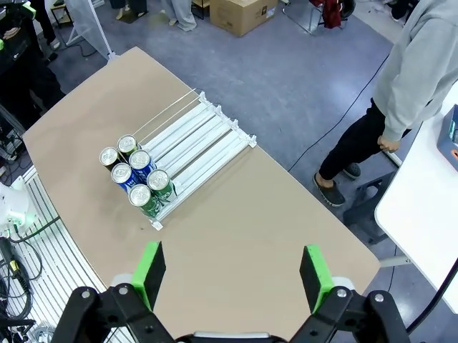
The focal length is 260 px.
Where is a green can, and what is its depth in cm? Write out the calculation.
Position in the image: (159, 182)
Endpoints: (154, 192), (169, 179)
Size in pixels = √((169 - 154)² + (192 - 179)²) = 20 px
True size ≈ 4.6 cm
Depth = focal length · true size / size in pixels = 260 · 4.6 / 20 = 59.8 cm
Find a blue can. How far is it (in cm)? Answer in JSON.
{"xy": [123, 175], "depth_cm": 57.0}
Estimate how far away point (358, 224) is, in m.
1.57
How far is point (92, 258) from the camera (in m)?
0.63
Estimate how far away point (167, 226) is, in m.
0.67
